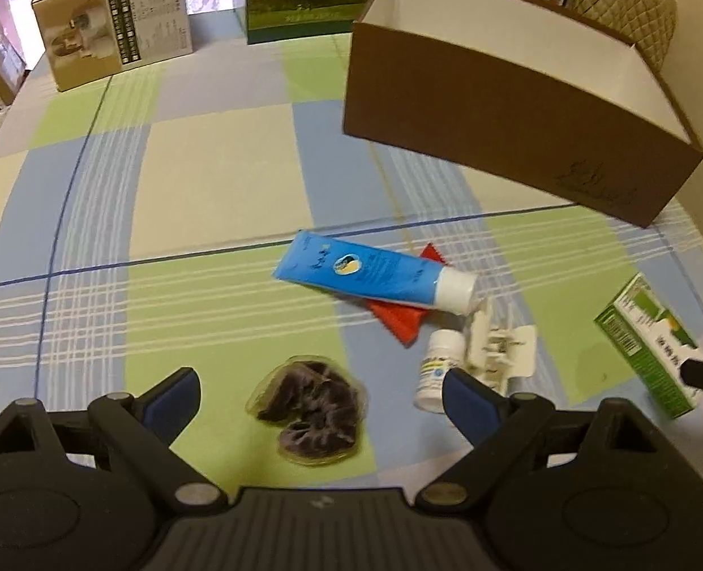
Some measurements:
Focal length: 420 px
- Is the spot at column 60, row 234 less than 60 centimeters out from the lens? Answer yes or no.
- yes
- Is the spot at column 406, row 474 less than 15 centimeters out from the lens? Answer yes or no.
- no
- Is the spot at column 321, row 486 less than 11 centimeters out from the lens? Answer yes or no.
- no
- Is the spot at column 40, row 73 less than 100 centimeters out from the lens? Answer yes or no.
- yes
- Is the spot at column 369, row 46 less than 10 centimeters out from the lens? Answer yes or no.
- no
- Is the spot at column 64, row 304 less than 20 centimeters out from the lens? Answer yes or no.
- no
